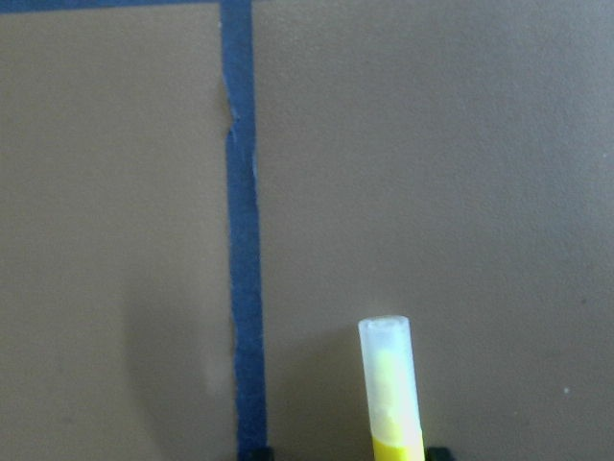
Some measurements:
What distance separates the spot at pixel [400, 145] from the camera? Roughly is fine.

approximately 6 inches

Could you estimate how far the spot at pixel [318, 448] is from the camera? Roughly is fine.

approximately 6 inches

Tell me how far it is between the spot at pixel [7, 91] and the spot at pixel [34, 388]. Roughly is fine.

approximately 4 inches

